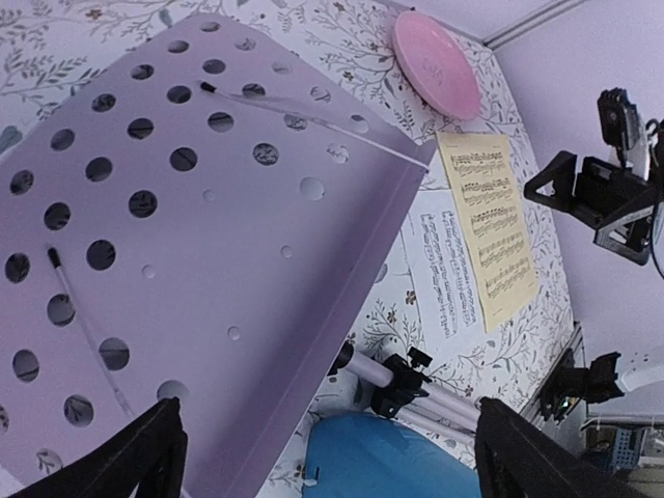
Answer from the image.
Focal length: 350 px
Operator: Does the point at (432, 393) lie farther from the camera than the point at (507, 305)? Return a boolean.
Robot: false
Operator: In this photo, does the point at (250, 297) lie less than 0.45 m from the point the shot was taken from? Return a boolean.
Robot: true
Operator: Where along the depth axis is the point at (458, 247), counting from the camera? In metres, please. A rough figure will do. Digits only.
Robot: 0.45
Operator: Which sits further from the lens, the point at (529, 299) or the point at (510, 411)?
Robot: point at (529, 299)
Operator: How far into the scene is the point at (445, 244), counting from the camera? In metres, please. A rough figure will do. Digits only.
Robot: 0.43
